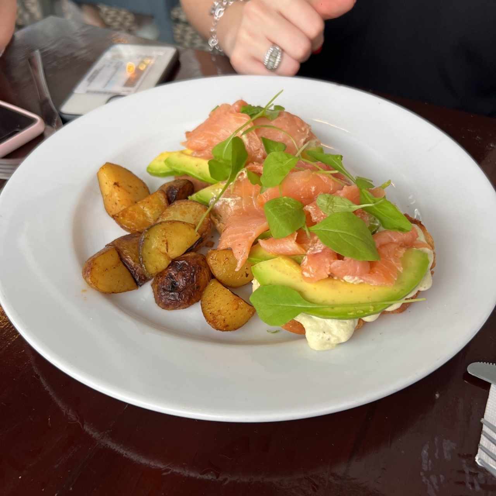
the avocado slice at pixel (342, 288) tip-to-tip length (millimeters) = 93
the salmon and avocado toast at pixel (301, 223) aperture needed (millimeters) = 100
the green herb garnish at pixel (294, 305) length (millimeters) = 100
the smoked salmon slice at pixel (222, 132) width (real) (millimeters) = 52
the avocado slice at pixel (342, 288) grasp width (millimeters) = 21
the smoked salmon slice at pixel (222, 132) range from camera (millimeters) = 521
